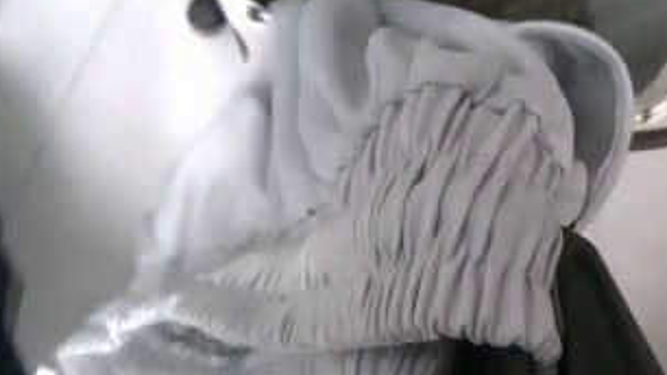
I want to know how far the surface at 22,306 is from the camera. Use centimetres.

From the lens, the surface at 22,306 is about 77.3 centimetres away.

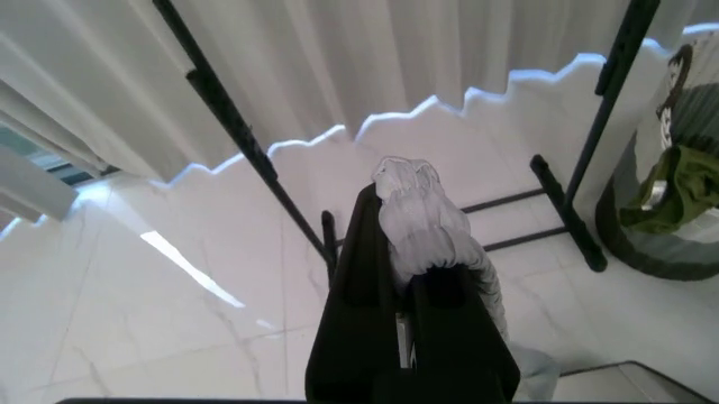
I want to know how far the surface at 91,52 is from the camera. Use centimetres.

From the lens, the surface at 91,52 is about 110.8 centimetres away.

